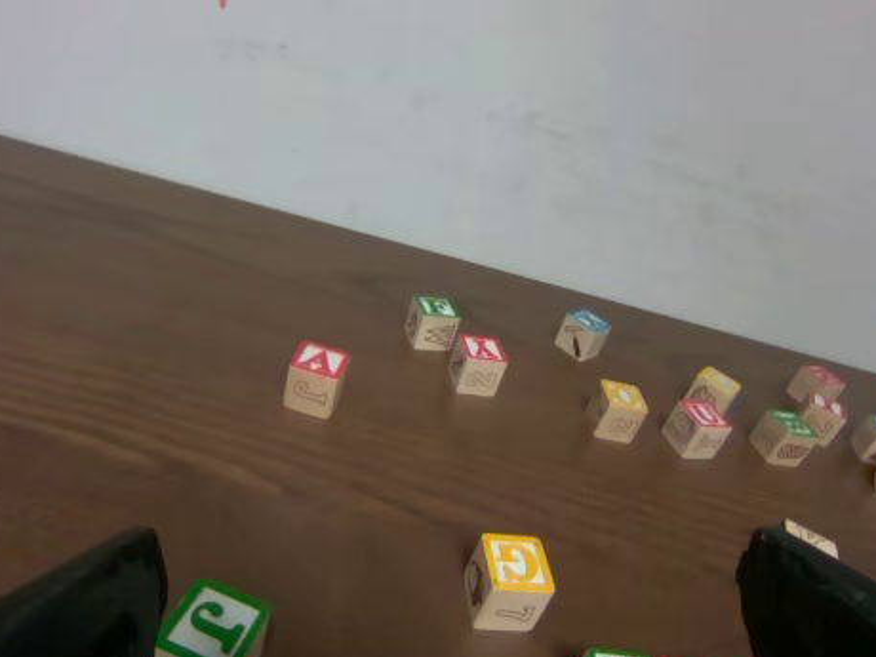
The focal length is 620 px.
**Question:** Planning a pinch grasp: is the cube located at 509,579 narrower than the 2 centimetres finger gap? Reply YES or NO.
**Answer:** NO

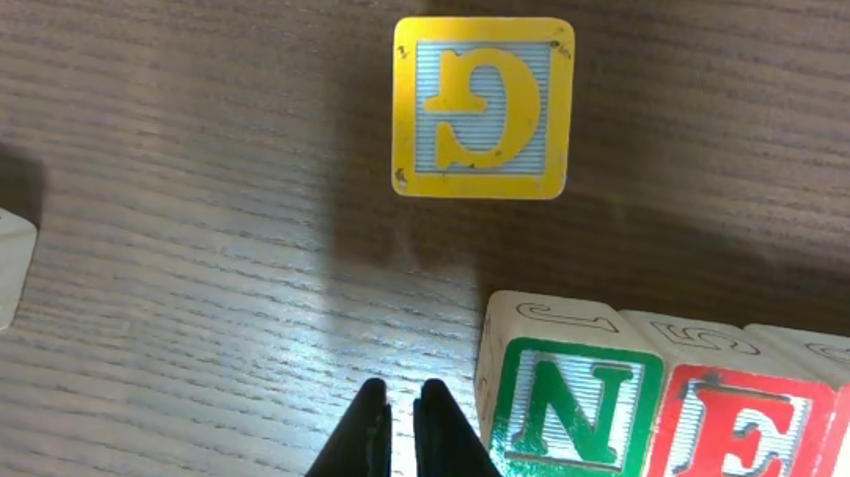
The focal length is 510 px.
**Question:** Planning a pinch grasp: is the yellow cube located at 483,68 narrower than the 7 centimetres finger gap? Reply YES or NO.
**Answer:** YES

